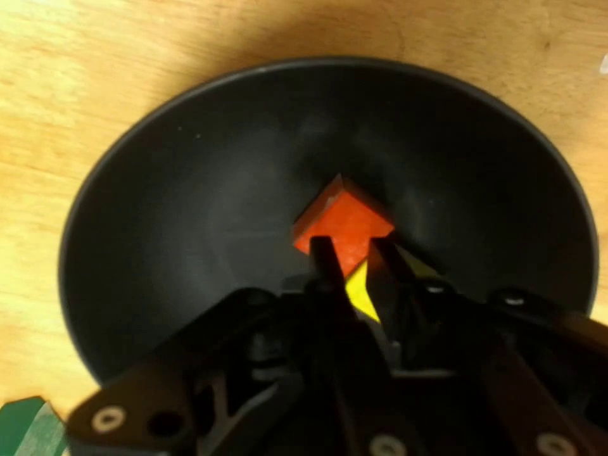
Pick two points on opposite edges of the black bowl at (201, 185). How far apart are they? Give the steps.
Real size ≈ 15.8 cm
Opposite edges: (62, 240), (568, 167)
Size in pixels = √((568 − 62)² + (240 − 167)²) = 511 px
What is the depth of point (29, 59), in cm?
17.7
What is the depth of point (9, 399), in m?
0.279
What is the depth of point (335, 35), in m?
0.169
